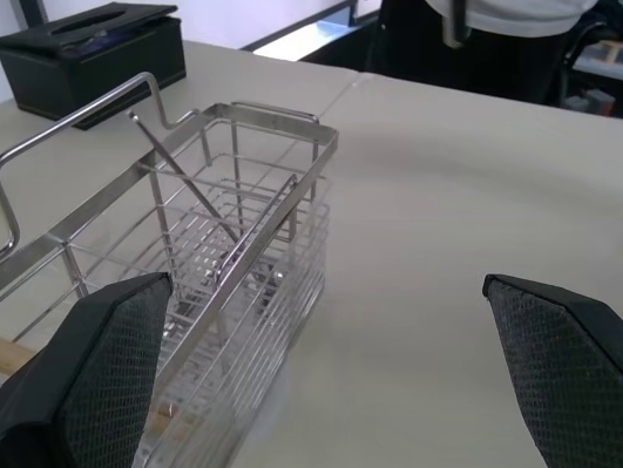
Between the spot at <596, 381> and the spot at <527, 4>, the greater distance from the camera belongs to the spot at <527, 4>.
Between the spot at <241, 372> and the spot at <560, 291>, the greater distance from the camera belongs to the spot at <241, 372>.
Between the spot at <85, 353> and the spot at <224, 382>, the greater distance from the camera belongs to the spot at <224, 382>.
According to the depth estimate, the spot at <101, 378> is 6.4 cm from the camera.
